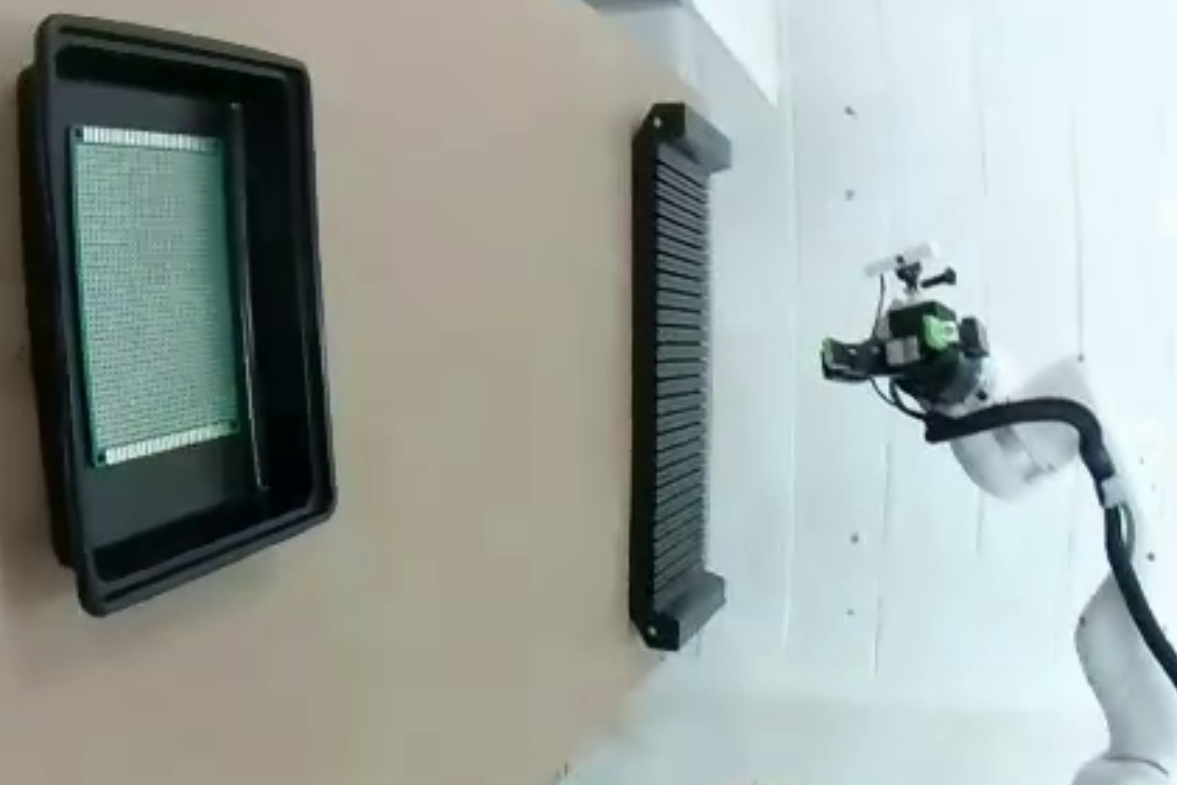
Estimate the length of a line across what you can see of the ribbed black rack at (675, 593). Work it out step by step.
Physical size ~ 46.9 cm
Edges: (677, 646), (681, 104)
Size in the image = sqrt((681 - 677)**2 + (646 - 104)**2) = 542 px
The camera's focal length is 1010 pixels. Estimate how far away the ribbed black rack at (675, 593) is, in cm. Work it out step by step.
Depth = focal length * physical size / size in the image = 1010 * 46.9 / 542 = 87.4 cm
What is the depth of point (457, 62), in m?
0.54
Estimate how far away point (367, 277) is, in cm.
47.6
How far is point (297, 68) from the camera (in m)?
0.37
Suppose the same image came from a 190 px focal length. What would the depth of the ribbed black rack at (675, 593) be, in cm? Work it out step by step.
Depth = focal length * physical size / size in the image = 190 * 46.9 / 542 = 16.4 cm
